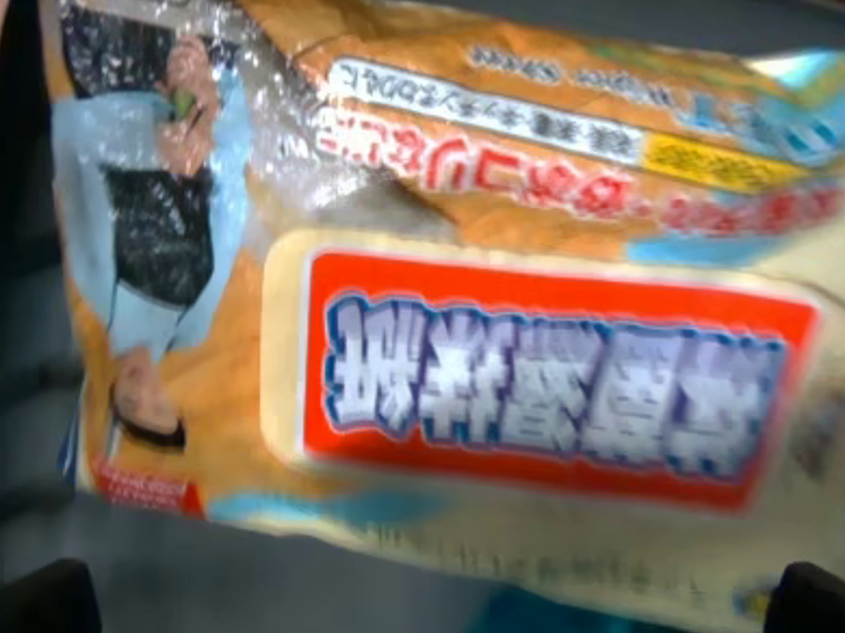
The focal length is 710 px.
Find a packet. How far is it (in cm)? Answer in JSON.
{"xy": [605, 321], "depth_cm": 11.6}
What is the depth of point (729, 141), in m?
0.100
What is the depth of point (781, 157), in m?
0.100
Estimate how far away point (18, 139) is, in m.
0.153
